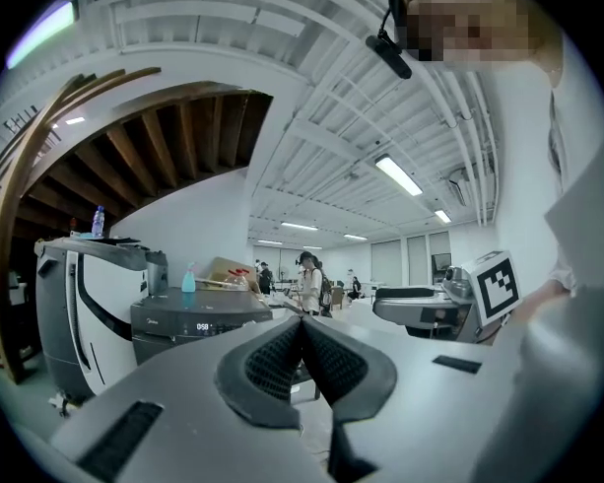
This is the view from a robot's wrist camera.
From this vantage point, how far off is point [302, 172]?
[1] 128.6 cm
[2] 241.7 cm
[2] 241.7 cm
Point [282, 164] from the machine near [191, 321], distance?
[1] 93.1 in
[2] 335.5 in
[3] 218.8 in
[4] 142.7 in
[1] 93.1 in
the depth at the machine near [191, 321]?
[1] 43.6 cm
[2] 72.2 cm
[1] 43.6 cm
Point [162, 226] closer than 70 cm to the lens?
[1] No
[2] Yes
[1] No
